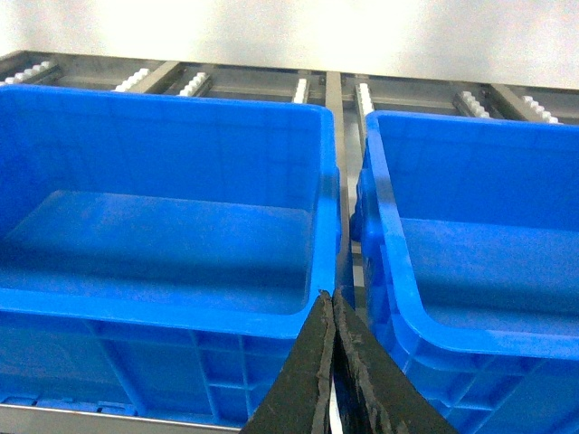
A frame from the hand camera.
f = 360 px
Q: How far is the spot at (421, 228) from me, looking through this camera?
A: Around 51 cm.
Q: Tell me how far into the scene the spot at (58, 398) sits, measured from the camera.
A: Depth: 31 cm.
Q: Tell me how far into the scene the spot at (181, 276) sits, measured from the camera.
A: Looks like 45 cm.
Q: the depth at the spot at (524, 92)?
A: I'd say 99 cm.
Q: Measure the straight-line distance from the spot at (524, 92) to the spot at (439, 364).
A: roughly 106 cm
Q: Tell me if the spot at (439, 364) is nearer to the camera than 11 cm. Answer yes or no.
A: No.
